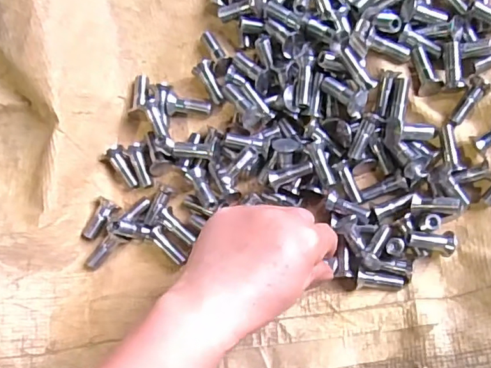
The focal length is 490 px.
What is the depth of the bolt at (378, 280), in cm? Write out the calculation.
Opposite edges: (355, 279), (406, 282)
Physical size ≈ 3.8 cm
Size in the image = sqrt((406 - 355)^2 + (282 - 279)^2) = 51 px
Depth = focal length * physical size / size in the image = 490 * 3.8 / 51 = 36.5 cm
